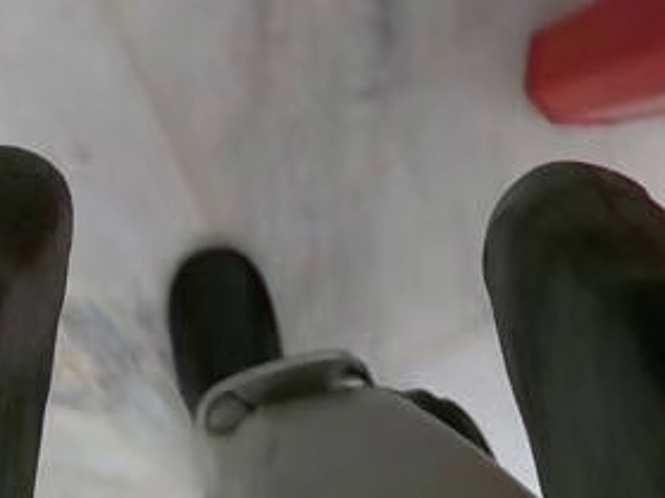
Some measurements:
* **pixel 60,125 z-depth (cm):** 63
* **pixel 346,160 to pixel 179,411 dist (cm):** 20
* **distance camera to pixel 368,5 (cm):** 64
